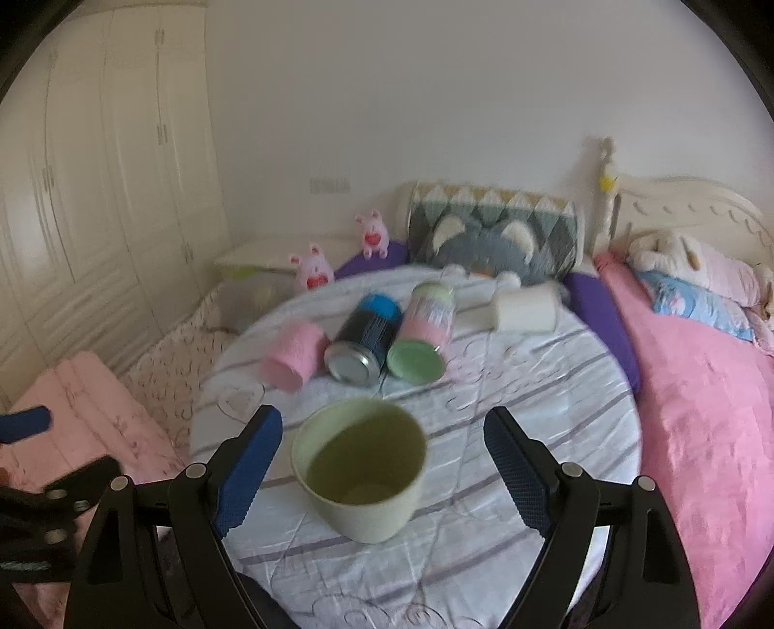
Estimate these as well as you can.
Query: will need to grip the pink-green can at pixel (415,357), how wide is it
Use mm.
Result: 57
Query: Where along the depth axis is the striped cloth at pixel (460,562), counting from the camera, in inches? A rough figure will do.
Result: 7
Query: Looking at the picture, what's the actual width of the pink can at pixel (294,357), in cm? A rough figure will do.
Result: 6
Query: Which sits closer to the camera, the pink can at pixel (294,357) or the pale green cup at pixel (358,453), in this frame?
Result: pale green cup
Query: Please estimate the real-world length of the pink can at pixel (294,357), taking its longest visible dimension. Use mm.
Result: 87
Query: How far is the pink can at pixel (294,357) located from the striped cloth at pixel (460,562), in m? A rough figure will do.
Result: 0.25
